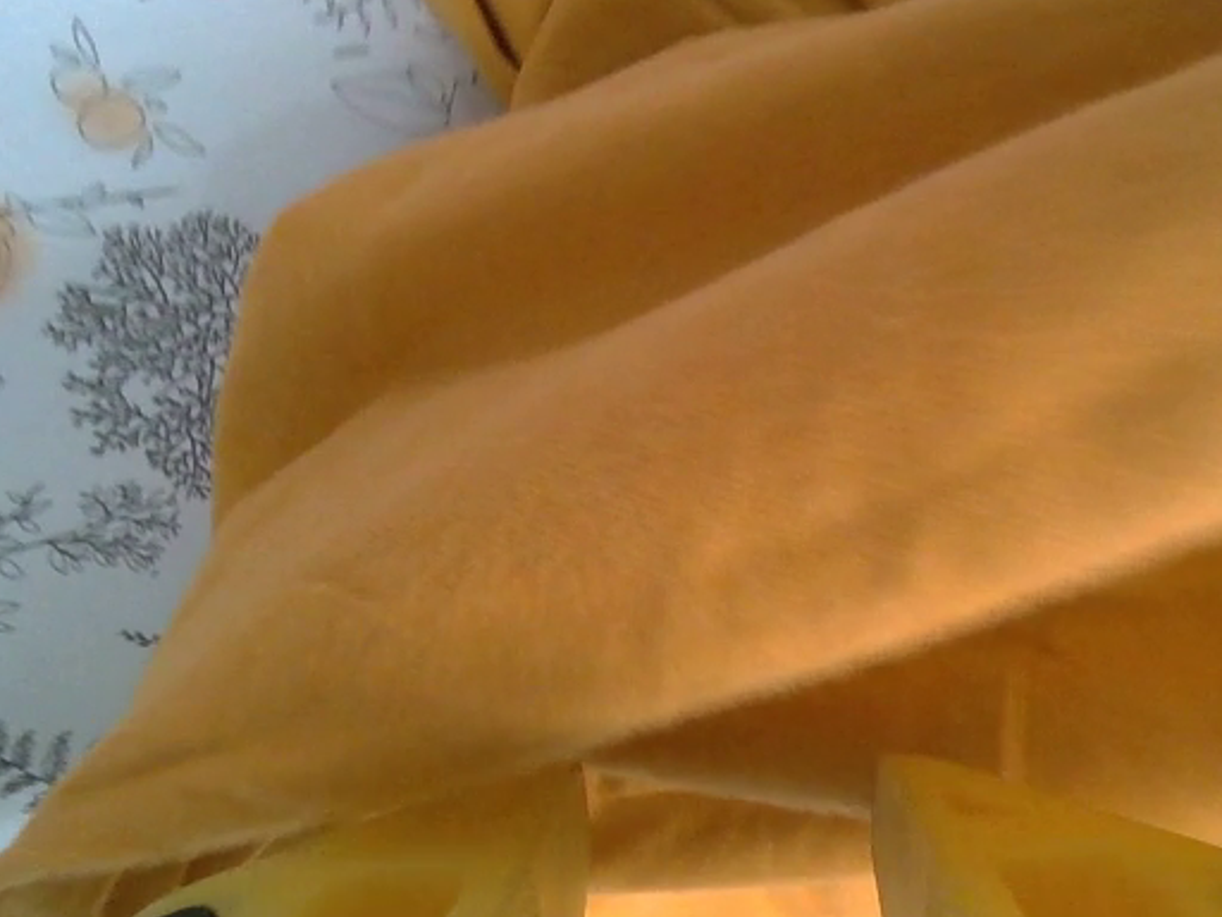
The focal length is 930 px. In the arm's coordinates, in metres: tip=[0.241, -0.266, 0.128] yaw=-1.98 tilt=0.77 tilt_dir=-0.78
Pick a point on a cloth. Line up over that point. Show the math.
Cloth: at (948, 371)
Spot straight below the gripper: (732, 798)
Error right in the image ≈ 0.001 m
Error up in the image ≈ 0.032 m
Image right, in the arm's axes = (cos(yaw), sin(yaw)) = (cos(-1.98), sin(-1.98)) = (-0.398, -0.917)
Image up, in the arm's axes = (-sin(yaw), cos(yaw)) = (0.917, -0.398)
Move = error right × image right + error up × image up = 0.001 × (-0.398, -0.917) + 0.032 × (0.917, -0.398) = (0.029, -0.014) m
Target = tip + move = (0.241, -0.266) + (0.029, -0.014) = (0.270, -0.280) m
Length of the move = √(0.029² + (-0.014)²) = 0.032 m
Already lined up (within 0.02 m)? 0.032 ≥ 0.02, so no
